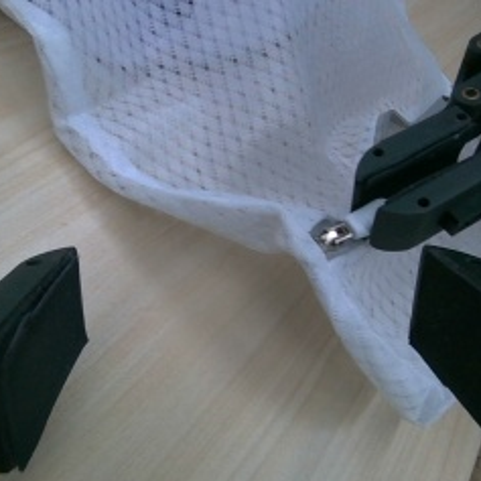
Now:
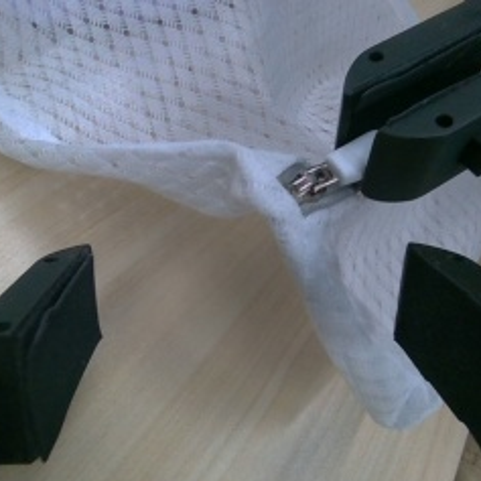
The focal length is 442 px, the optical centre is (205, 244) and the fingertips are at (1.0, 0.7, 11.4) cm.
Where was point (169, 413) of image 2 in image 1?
[227, 391]
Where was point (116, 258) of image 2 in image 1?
[184, 261]
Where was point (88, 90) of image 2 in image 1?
[162, 122]
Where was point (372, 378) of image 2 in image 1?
[392, 379]
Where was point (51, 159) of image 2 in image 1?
[136, 194]
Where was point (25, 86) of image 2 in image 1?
[114, 120]
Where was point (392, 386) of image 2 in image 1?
[410, 386]
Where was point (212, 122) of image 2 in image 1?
[263, 151]
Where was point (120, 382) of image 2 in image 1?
[188, 363]
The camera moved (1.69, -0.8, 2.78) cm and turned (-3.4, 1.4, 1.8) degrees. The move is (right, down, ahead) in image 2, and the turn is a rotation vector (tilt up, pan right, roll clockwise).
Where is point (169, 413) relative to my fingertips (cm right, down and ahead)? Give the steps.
In image 1: (227, 391)
Lens distortion: small
Without the rotation = (227, 391) rotated by (3.4, -1.4, -1.8) degrees = (220, 362)
Shift in x = 220 - 169 = 51 px
Pixels from centre = 220 - 205 = 15 px
Depth = (focal length * move right - pixels from centre * move ahead) / shift = (442 * 1.69 - 15 * 2.78) / 51 = (746.98 - 41.7) / 51 = 705.28 / 51 = 13.8 cm
Right of the camera = (x - centre x) * depth / focal length = (169 - 205) * 13.8 / 442 = -1.1 cm
Down from the camera = (y - centre y) * depth / focal length = (413 - 244) * 13.8 / 442 = 5.3 cm
From the fingertips = (right, down, depth) - fingertips = (-1.1, 5.3, 13.8) - (1.0, 0.7, 11.4) = (-2.1, 4.6, 2.4) cm
Is that point where the fingertips would close? no
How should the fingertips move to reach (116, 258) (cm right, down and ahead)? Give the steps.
In image 1: (184, 261)
Lens distortion: small
Without the rotation = (184, 261) rotated by (3.4, -1.4, -1.8) degrees = (173, 236)
Shift in x = 173 - 116 = 57 px
Pixels from centre = 173 - 205 = -32 px
Depth = (focal length * move right - pixels from centre * move ahead) / shift = (442 * 1.69 - (-32) * 2.78) / 57 = (746.98 - (-88.96)) / 57 = 835.94 / 57 = 14.7 cm
Right of the camera = (x - centre x) * depth / focal length = (116 - 205) * 14.7 / 442 = -3.0 cm
Down from the camera = (y - centre y) * depth / focal length = (258 - 244) * 14.7 / 442 = 0.5 cm
From the fingertips = (right, down, depth) - fingertips = (-3.0, 0.5, 14.7) - (1.0, 0.7, 11.4) = (-4.0, -0.2, 3.3) cm
Is that point where the fingertips would close? no
